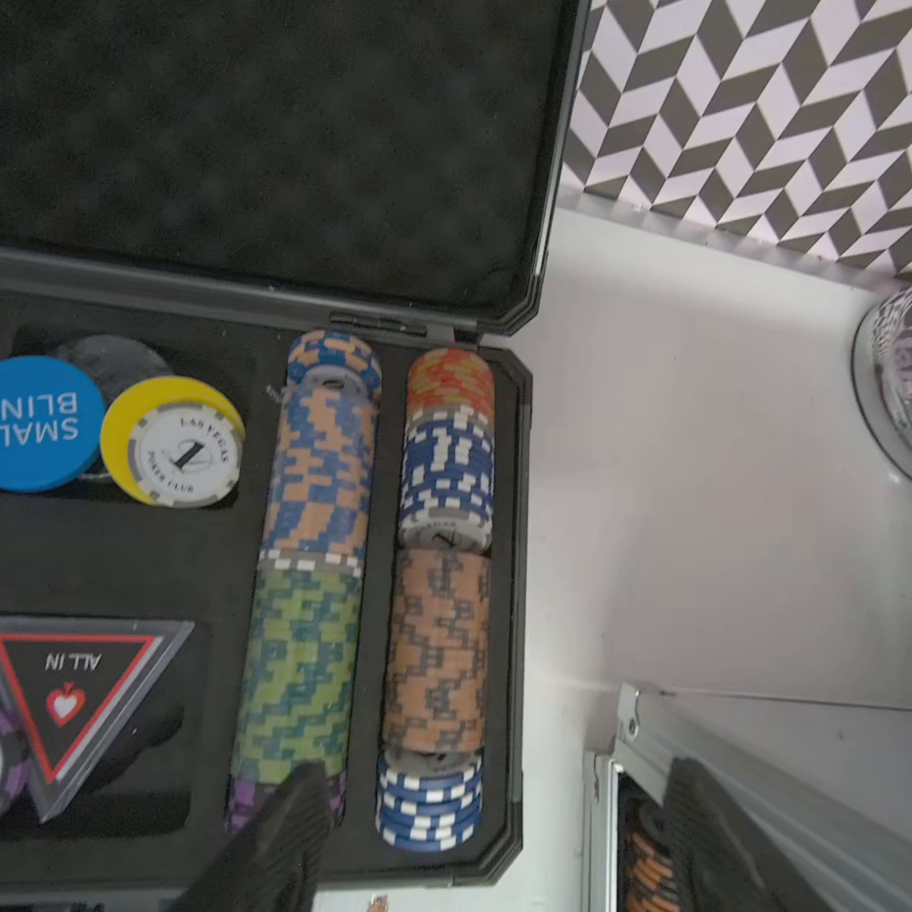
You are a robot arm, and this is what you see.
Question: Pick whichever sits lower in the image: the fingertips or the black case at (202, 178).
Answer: the fingertips

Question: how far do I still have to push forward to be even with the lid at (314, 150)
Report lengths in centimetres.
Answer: approx. 18.5 centimetres

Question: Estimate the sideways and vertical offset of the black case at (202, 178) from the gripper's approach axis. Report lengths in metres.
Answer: 0.102 metres left, 0.092 metres up

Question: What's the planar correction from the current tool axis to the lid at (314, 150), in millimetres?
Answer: 55 millimetres left, 102 millimetres up

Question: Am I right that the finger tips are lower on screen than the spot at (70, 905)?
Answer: no

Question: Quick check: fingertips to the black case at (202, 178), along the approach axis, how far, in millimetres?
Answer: approx. 180 millimetres

